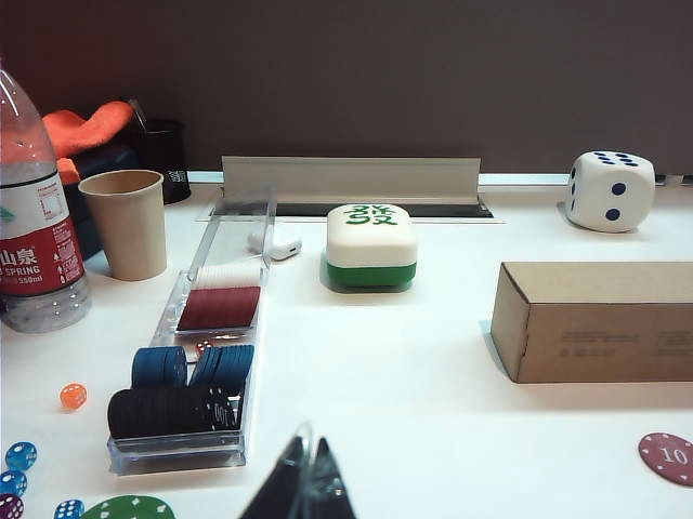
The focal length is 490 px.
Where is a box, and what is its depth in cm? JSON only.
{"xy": [612, 321], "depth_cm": 33.8}
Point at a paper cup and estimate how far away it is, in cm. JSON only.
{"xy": [123, 199], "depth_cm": 44.0}
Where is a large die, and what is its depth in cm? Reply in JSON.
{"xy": [610, 197], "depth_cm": 58.7}
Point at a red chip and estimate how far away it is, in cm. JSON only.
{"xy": [667, 453], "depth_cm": 30.1}
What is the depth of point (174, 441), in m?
0.282
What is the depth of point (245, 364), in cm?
32.4
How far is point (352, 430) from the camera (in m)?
0.318
